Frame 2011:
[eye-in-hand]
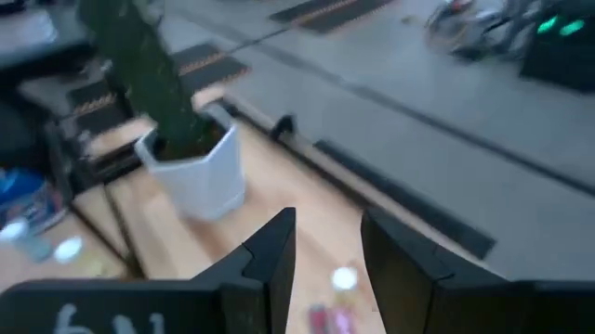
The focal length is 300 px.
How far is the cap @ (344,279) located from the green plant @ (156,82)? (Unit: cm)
Close to 31.8 cm.
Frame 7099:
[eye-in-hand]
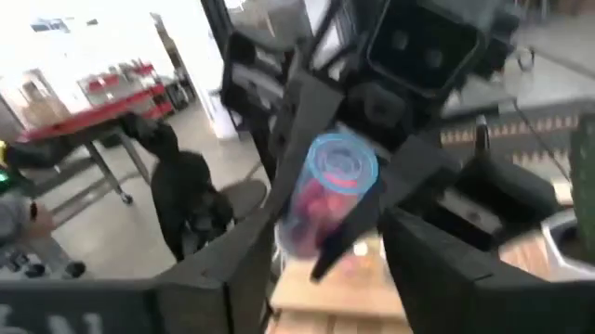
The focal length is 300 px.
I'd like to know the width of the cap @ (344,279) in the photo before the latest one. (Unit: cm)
I'd put it at 3.1 cm.
